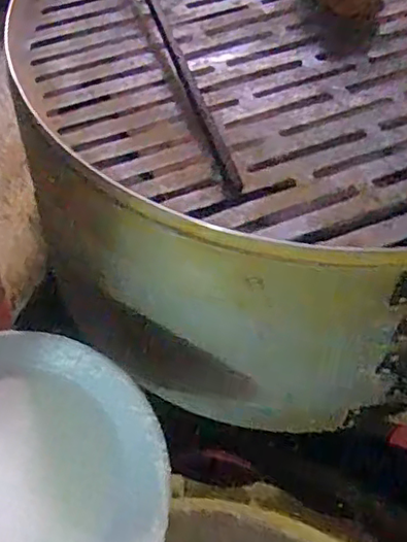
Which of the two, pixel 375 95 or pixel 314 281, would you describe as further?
pixel 375 95

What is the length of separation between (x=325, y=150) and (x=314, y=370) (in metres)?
0.154

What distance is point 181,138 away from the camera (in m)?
0.426

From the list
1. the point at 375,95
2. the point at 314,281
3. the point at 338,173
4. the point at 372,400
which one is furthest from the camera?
the point at 372,400

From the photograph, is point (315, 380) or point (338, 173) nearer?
point (338, 173)

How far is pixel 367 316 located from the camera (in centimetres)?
40.8

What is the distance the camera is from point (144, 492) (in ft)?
1.263

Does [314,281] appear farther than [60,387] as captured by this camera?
No

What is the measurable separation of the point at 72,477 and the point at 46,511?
24mm

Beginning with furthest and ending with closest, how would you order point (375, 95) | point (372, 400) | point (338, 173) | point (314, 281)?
point (372, 400), point (375, 95), point (338, 173), point (314, 281)

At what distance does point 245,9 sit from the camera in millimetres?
512

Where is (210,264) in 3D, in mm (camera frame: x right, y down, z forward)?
(3, -5, 384)

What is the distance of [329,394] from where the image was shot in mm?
501

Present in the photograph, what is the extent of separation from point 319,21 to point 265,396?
0.300 m

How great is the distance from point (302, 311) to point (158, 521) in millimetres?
147

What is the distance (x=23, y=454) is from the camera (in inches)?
15.85

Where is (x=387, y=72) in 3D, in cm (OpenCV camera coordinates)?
(13.7, -15.1, 48.5)

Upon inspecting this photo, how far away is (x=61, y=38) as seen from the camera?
493mm

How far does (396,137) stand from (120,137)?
0.188m

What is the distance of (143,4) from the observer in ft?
1.681

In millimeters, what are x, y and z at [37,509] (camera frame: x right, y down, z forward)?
(-100, 140, 388)

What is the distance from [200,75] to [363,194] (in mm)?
149

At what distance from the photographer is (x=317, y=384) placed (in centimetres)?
49.0
